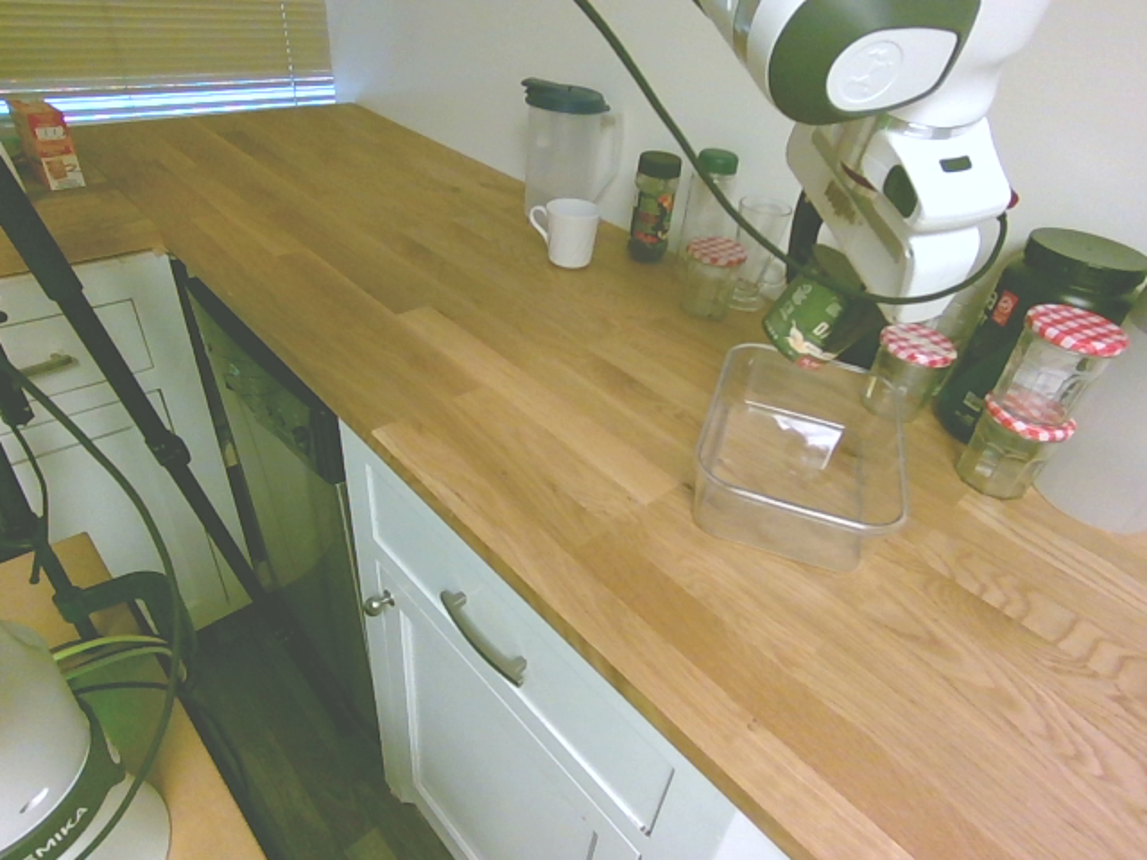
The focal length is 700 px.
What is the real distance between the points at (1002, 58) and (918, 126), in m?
0.051
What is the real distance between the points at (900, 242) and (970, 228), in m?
0.043
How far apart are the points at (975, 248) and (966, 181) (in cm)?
4.5
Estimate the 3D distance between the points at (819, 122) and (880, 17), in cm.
6.3
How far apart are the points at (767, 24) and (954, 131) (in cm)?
14.9
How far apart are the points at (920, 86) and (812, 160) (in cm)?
18.3
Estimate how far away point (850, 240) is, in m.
0.529
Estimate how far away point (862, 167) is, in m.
0.464
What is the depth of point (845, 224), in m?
0.531
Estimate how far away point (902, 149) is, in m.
0.433
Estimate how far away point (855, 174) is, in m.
0.487
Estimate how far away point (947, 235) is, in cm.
44.5
